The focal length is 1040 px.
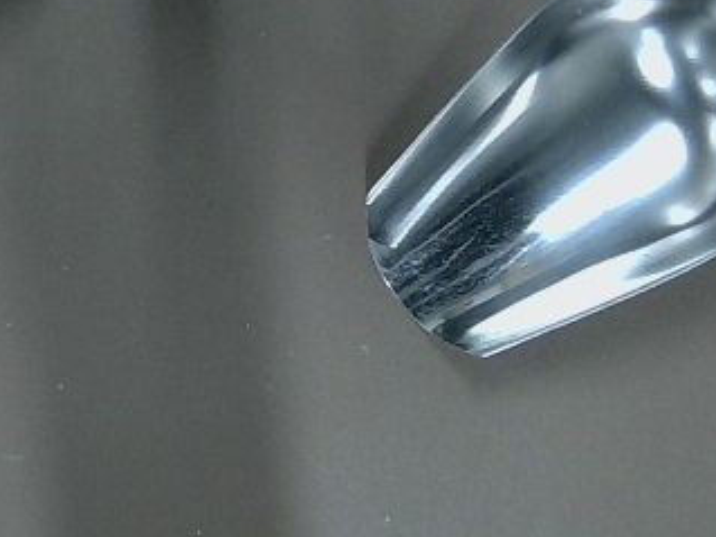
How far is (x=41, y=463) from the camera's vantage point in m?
0.381

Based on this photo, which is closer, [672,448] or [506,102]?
[506,102]

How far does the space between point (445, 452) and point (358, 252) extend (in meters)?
0.079

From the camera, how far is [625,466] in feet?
1.225

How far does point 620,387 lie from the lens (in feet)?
1.224

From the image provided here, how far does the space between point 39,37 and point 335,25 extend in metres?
0.110

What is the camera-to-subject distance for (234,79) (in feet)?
1.238

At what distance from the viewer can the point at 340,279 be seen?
14.85 inches

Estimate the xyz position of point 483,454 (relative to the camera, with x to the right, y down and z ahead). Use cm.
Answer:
(4.5, 6.7, 37.5)

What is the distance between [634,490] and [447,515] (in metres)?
0.067

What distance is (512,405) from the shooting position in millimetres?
375

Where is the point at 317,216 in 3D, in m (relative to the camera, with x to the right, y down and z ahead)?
(-0.015, -0.019, 0.377)

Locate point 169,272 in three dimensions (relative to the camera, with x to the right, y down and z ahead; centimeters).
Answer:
(-7.0, 0.2, 37.9)

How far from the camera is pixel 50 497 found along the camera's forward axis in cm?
38.1

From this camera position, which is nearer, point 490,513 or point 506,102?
point 506,102

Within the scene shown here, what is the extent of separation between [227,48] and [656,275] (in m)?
0.170

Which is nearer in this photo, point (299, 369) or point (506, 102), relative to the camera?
point (506, 102)

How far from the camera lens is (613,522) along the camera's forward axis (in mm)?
373

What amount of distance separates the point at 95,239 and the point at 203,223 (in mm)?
41

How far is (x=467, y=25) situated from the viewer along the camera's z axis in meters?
0.374

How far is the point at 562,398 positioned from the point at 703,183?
9.0 centimetres
